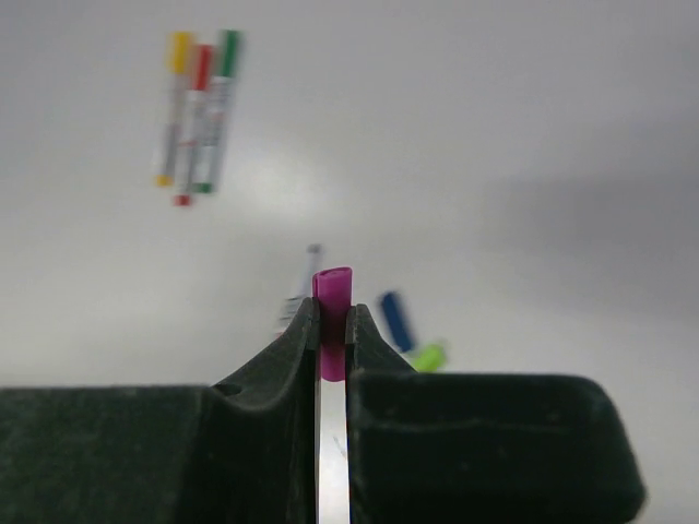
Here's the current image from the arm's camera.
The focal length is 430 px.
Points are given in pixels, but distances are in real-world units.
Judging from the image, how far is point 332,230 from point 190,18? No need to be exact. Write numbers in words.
Two hundred fifty millimetres.
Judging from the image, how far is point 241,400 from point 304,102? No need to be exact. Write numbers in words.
Three hundred nine millimetres.
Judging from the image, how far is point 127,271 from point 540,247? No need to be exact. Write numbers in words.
Three hundred thirty-three millimetres.
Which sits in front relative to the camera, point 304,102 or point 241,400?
Point 241,400.
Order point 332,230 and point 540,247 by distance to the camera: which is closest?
Point 540,247.
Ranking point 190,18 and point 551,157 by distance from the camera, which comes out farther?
Point 190,18.
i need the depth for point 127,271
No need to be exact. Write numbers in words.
Three hundred seventy-two millimetres.
